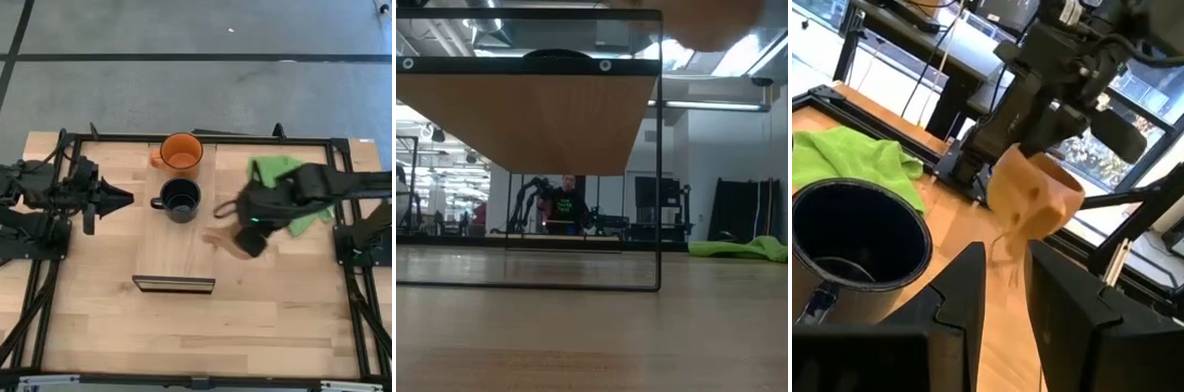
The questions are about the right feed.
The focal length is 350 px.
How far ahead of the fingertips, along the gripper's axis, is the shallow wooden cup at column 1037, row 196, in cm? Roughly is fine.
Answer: About 26 centimetres.
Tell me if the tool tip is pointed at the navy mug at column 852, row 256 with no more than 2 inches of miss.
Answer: Nope.
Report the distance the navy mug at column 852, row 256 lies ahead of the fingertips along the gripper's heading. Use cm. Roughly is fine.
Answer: Something like 18 centimetres.
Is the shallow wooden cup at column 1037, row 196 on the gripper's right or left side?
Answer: right
